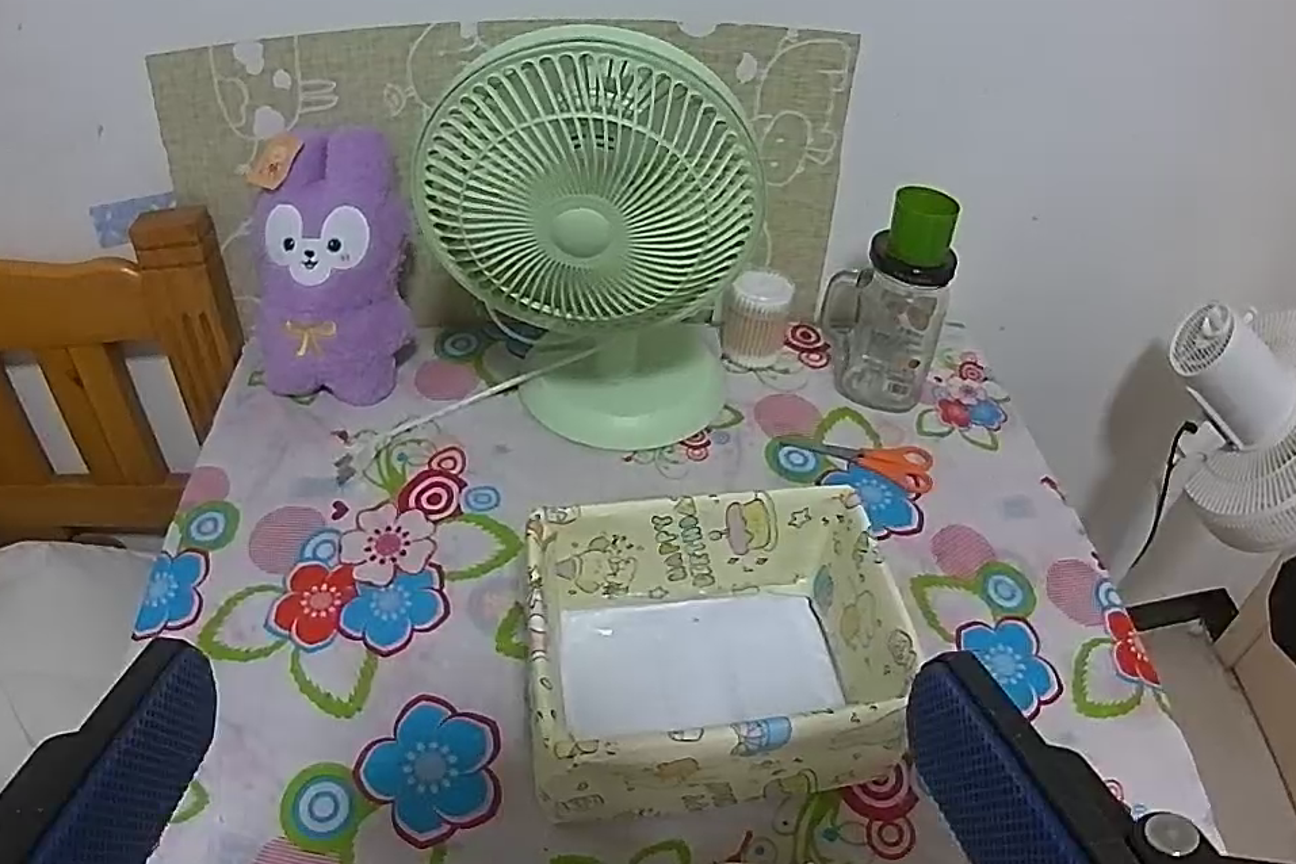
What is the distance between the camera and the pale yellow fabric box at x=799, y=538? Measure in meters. 0.494m
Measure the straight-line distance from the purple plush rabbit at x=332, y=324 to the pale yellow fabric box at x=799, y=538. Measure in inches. 15.5in
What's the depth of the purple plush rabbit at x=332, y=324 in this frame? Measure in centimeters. 65.2cm
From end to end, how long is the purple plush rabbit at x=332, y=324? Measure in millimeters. 219mm
